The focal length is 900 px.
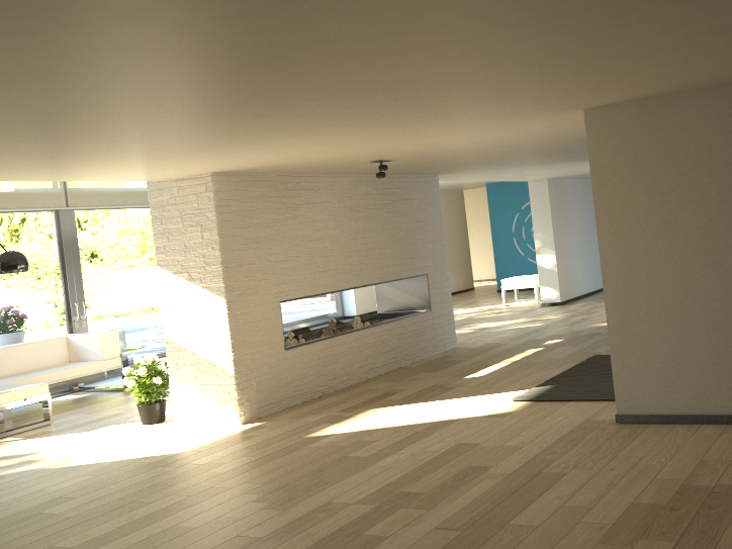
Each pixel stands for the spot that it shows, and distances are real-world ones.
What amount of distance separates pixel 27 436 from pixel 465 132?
14.7 feet

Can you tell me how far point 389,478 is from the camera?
16.0ft

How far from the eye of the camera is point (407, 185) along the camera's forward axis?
31.0 feet

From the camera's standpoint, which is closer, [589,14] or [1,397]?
[589,14]

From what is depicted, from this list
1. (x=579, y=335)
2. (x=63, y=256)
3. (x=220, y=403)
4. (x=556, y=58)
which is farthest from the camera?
(x=63, y=256)

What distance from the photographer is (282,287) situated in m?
7.54

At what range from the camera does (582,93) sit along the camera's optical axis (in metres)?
4.75

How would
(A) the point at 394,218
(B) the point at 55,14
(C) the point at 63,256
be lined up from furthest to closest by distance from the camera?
(C) the point at 63,256 > (A) the point at 394,218 > (B) the point at 55,14

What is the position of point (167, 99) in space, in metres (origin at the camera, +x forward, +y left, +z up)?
(3.68, 0.81, 0.71)

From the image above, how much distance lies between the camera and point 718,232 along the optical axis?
507cm

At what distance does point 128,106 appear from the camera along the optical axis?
375 centimetres

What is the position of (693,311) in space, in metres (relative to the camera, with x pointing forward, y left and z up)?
(5.19, -1.92, -0.22)

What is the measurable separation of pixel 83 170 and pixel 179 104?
7.53 ft

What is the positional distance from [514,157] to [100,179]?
3970 millimetres

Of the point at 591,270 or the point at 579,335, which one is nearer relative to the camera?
the point at 579,335

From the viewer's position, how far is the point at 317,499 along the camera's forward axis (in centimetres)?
466

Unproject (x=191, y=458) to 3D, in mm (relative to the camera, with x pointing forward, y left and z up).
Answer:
(6015, 1145, -1211)

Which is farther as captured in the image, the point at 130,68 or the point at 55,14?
the point at 130,68

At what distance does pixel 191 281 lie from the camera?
23.3ft

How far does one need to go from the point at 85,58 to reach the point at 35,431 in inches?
227

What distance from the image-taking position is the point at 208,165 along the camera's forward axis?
638 cm

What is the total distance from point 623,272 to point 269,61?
3039 mm

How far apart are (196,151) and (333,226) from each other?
2850mm
